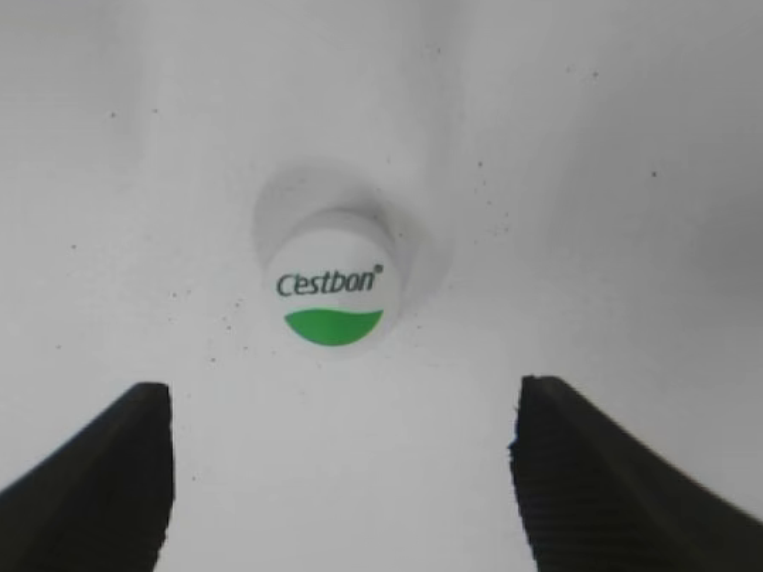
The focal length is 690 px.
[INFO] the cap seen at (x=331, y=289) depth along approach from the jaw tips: 2 cm
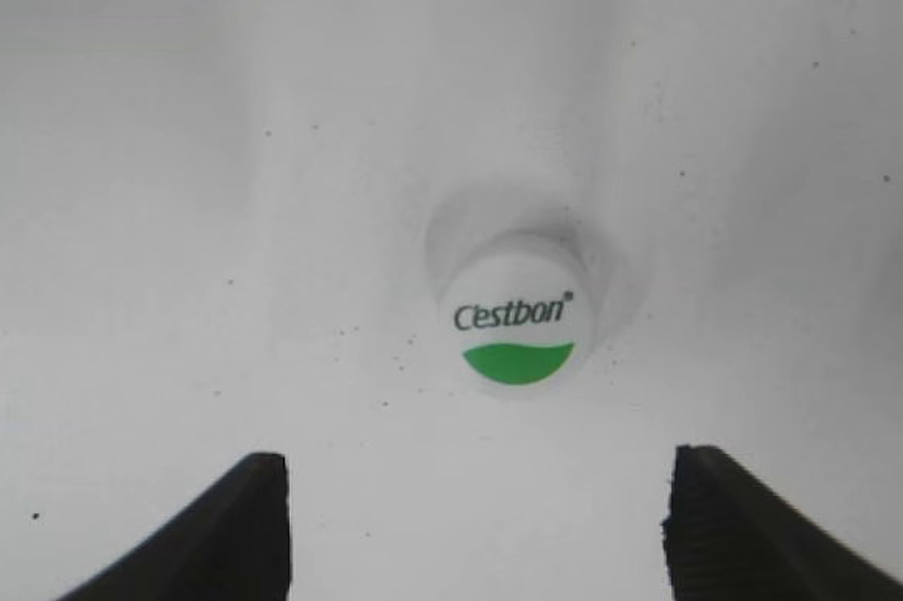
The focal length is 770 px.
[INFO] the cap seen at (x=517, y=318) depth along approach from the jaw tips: 2 cm
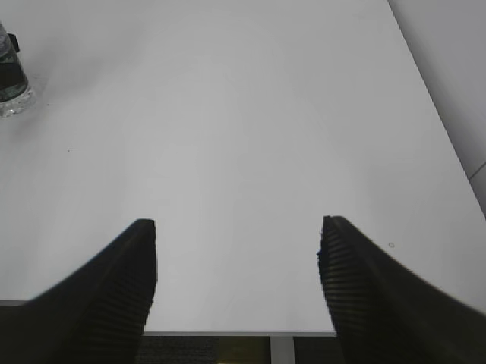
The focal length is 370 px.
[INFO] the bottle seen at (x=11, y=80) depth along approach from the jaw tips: 33 cm
